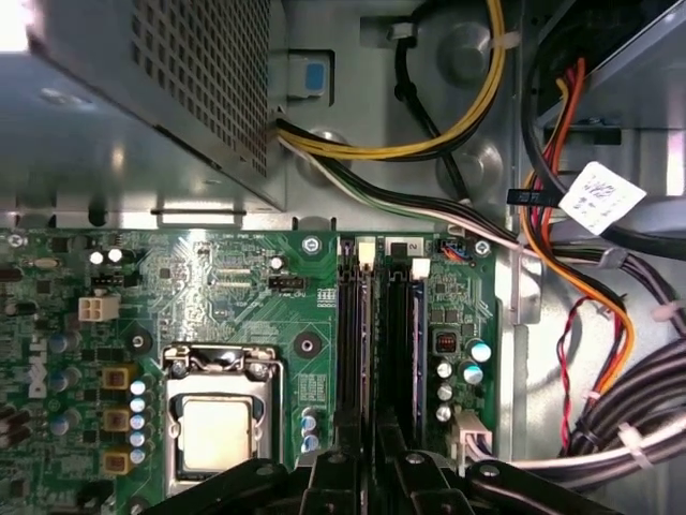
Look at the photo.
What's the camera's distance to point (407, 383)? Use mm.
165 mm.
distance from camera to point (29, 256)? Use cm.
18.8 cm.
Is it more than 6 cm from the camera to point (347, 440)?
Yep.
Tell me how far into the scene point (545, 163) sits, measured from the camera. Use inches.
4.6 in.
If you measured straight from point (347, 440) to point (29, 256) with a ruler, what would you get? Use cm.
16.4 cm.
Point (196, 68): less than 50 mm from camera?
Nope.
